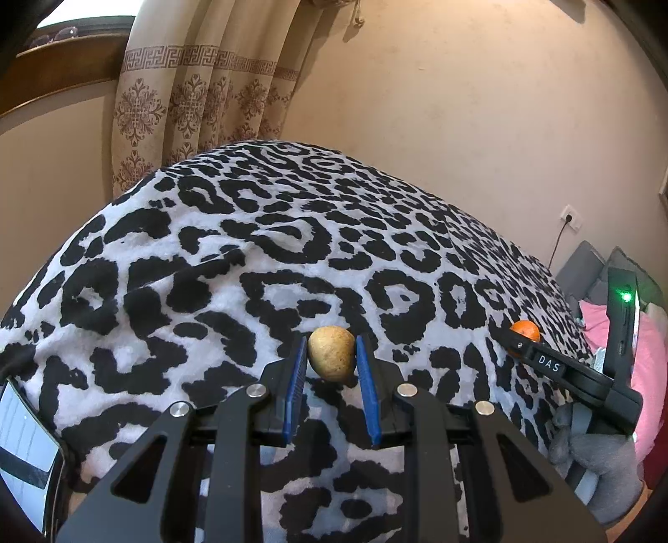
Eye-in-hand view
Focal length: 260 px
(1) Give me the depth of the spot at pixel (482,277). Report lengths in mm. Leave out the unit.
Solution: 295
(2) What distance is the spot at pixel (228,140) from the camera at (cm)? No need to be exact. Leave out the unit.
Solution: 74
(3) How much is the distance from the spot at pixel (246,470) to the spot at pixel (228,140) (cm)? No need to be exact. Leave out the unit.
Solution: 93
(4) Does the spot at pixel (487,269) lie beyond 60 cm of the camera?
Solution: No
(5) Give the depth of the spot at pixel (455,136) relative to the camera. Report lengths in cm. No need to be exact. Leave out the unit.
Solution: 91
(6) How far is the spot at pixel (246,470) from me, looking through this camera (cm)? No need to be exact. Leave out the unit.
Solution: 4
